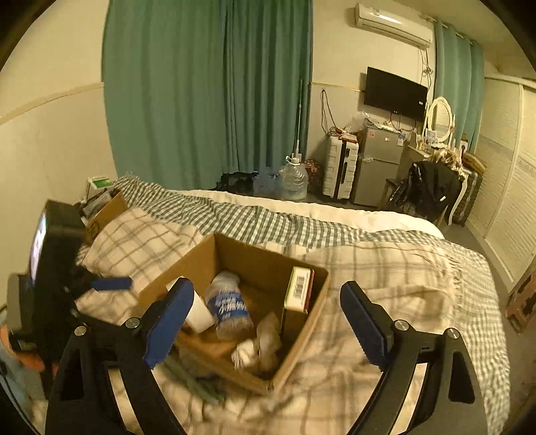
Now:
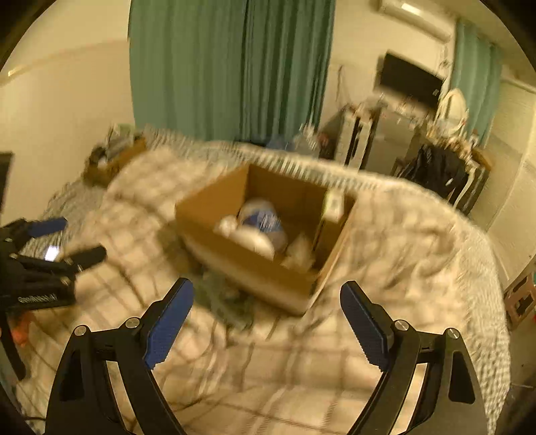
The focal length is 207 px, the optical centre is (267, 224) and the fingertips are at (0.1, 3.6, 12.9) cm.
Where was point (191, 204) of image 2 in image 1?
[153, 293]
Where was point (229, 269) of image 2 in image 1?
[197, 358]
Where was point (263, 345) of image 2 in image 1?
[232, 426]
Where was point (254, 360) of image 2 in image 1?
out of view
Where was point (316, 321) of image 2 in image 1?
[287, 399]
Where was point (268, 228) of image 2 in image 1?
[230, 315]
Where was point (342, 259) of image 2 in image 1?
[318, 330]
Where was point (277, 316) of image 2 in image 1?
[248, 395]
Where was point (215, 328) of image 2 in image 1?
[191, 403]
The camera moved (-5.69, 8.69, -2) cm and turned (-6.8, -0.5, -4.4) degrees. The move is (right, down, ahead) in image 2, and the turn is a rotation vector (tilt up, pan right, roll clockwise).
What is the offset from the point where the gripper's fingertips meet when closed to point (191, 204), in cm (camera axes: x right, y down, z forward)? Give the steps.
Match in image 1: (153, 293)
Lens distortion: too large to triangulate
Estimated depth ~ 30.0 cm
Right of the camera ~ -11.6 cm
Down from the camera ~ -3.1 cm
From the fingertips = (right, down, depth) - fingertips = (-11.6, -3.1, 30.0) - (0.1, 3.6, 12.9) = (-11.7, -6.7, 17.1) cm
Would the fingertips close on that exact spot? no
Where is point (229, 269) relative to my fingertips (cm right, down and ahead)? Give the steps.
Match in image 1: (197, 358)
Lens distortion: too large to triangulate
Estimated depth ~ 26.4 cm
Right of the camera ~ -5.1 cm
Down from the camera ~ 5.9 cm
From the fingertips = (right, down, depth) - fingertips = (-5.1, 5.9, 26.4) - (0.1, 3.6, 12.9) = (-5.2, 2.3, 13.5) cm
Would the fingertips close on that exact spot? no
